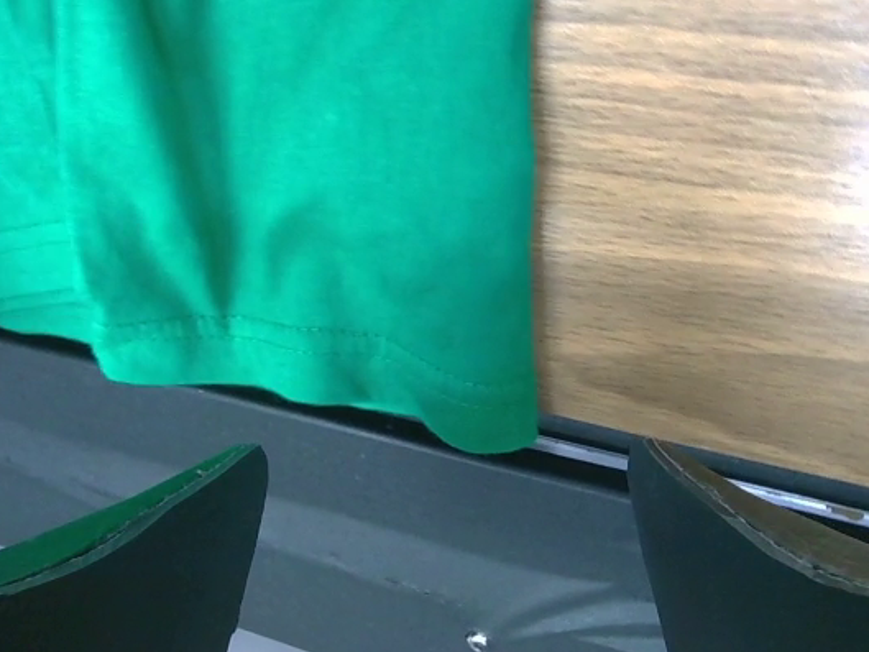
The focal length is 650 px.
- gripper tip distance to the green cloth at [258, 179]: 0.080 m
